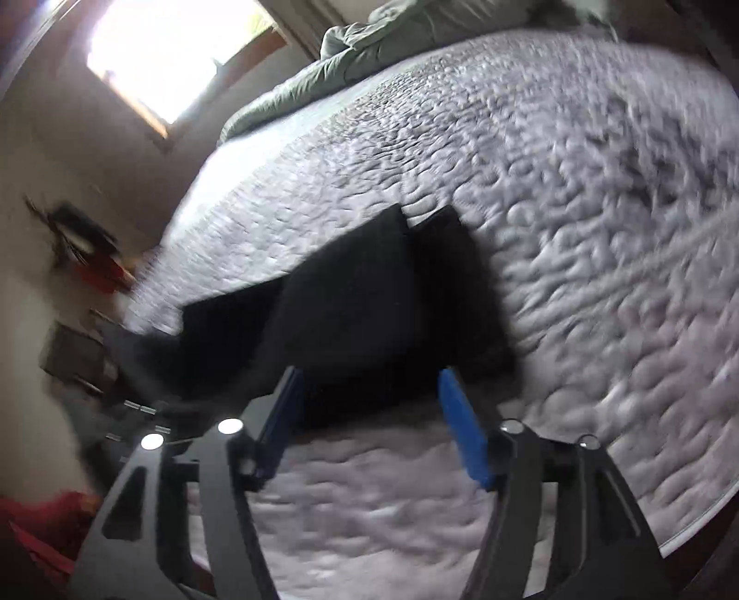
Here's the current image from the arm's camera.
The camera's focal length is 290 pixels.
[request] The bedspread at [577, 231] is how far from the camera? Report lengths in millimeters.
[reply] Maybe 138 mm.
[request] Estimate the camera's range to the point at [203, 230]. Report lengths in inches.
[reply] Approximately 25.3 in.
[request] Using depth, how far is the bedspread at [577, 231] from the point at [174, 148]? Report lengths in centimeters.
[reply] That's roughly 256.8 cm.
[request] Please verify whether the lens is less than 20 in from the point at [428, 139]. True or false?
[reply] True
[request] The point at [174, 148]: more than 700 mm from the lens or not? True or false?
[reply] True
